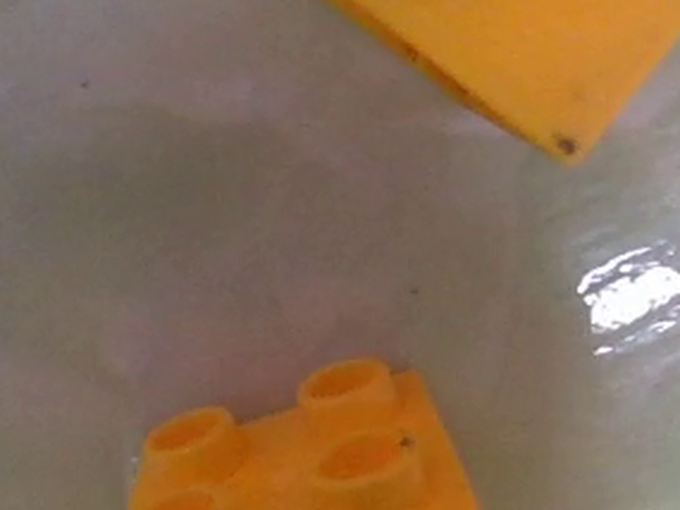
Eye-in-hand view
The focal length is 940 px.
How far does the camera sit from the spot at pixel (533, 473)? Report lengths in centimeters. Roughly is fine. The camera is 10 cm from the spot at pixel (533, 473).
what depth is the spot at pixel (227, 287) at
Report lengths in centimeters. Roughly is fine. 10 cm.
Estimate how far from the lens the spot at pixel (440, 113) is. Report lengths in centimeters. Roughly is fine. Somewhere near 9 cm.
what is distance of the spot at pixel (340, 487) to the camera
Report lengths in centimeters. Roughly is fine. 8 cm, roughly.
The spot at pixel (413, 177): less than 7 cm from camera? Nope
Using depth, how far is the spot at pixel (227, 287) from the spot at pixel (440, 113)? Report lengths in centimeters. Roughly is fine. I get 3 cm.
